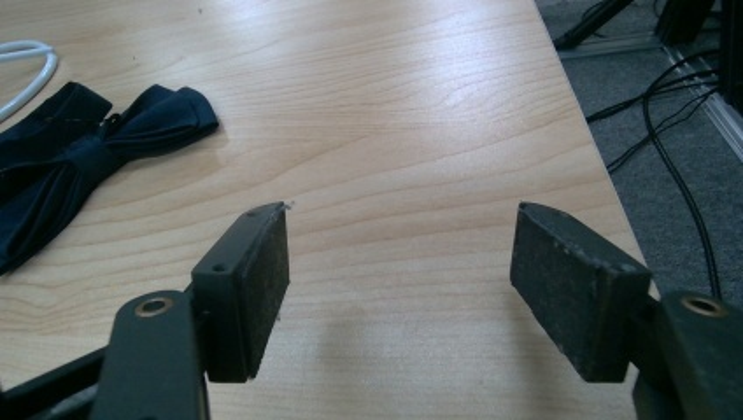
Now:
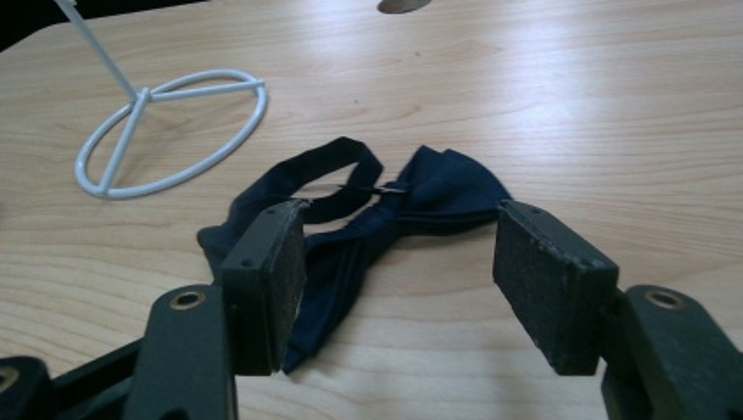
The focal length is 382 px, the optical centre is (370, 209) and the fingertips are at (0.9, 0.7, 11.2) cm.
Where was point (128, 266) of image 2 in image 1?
out of view
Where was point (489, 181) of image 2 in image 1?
[201, 106]
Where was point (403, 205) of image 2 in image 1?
[115, 131]
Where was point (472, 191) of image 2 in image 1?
[182, 116]
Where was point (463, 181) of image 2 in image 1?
[175, 108]
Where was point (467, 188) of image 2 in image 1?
[178, 114]
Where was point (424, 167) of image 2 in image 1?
[149, 101]
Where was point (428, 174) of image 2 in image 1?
[148, 106]
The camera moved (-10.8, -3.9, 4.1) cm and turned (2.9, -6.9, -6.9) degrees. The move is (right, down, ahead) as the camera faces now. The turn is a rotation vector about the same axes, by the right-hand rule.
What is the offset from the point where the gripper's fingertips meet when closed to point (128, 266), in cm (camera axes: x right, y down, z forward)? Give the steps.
In image 1: out of view, so can't triangulate
Depth ≈ 18.5 cm
Right of the camera = (x − centre x) × depth ÷ focal length = (128 − 370) × 18.5 ÷ 382 = -11.7 cm
Down from the camera = (y − centre y) × depth ÷ focal length = (266 − 209) × 18.5 ÷ 382 = 2.8 cm
Offset = (right, down, depth) − fingertips = (-11.7, 2.8, 18.5) − (0.9, 0.7, 11.2) = (-12.6, 2.1, 7.3) cm
Is that point where the fingertips would close? no
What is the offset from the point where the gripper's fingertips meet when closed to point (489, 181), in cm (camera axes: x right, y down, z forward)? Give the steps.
In image 1: (201, 106)
Lens distortion: small
With the camera's turn undone = (201, 106) rotated by (-2.9, 6.9, 6.9) degrees = (267, 115)
Disparity in x = 267 − 489 = -222 px
Pixels from centre = 267 − 370 = -103 px
Depth = (focal length × move right − pixels from centre × move ahead) ÷ disparity = (382 × (-10.8) − (-103) × 4.1) ÷ (-222) = (-4125.6 − (-422.3)) ÷ (-222) = -3703.3 ÷ (-222) = 16.7 cm
Right of the camera = (x − centre x) × depth ÷ focal length = (489 − 370) × 16.7 ÷ 382 = 5.2 cm
Down from the camera = (y − centre y) × depth ÷ focal length = (181 − 209) × 16.7 ÷ 382 = -1.2 cm
Offset = (right, down, depth) − fingertips = (5.2, -1.2, 16.7) − (0.9, 0.7, 11.2) = (4.3, -1.9, 5.5) cm
Is that point where the fingertips would close? no
